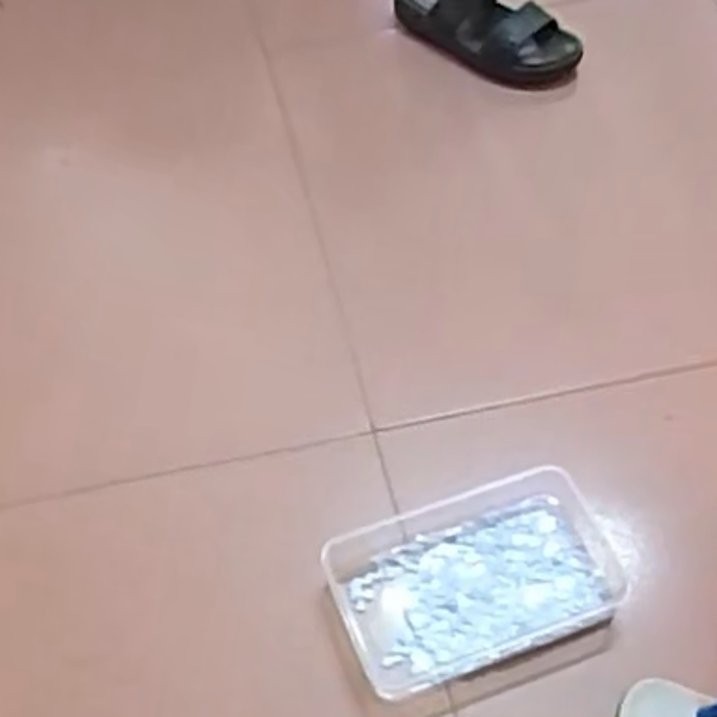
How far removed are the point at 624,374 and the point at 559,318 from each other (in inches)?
18.04

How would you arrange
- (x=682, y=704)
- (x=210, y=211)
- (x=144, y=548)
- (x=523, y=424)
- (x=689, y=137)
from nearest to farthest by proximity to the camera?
(x=682, y=704) < (x=144, y=548) < (x=523, y=424) < (x=210, y=211) < (x=689, y=137)

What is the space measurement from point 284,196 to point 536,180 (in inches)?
14.68

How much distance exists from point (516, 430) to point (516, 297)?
528 mm

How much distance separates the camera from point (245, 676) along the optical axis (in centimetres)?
86.6

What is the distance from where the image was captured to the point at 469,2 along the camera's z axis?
1342mm

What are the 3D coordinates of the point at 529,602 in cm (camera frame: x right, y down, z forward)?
(14.9, 21.2, 90.0)

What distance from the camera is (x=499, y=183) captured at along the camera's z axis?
59.36 inches

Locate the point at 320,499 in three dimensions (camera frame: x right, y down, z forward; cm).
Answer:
(-3.6, 13.2, 97.1)

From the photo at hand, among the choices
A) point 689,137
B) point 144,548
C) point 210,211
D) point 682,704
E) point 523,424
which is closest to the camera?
point 682,704

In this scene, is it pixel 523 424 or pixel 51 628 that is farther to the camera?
pixel 523 424

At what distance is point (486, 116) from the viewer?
146.4 centimetres

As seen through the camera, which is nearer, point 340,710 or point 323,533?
point 340,710

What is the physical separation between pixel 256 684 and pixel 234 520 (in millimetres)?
160

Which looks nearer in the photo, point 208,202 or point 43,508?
point 43,508

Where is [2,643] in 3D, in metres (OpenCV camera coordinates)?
(-0.298, 0.239, 0.867)

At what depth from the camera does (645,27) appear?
1.41 meters

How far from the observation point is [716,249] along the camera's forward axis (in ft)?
4.65

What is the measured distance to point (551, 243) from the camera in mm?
1516

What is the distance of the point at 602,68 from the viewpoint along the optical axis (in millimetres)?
1412

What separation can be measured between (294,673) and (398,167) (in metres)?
0.87

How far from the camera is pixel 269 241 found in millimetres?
1293

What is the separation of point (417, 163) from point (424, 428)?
0.59 meters
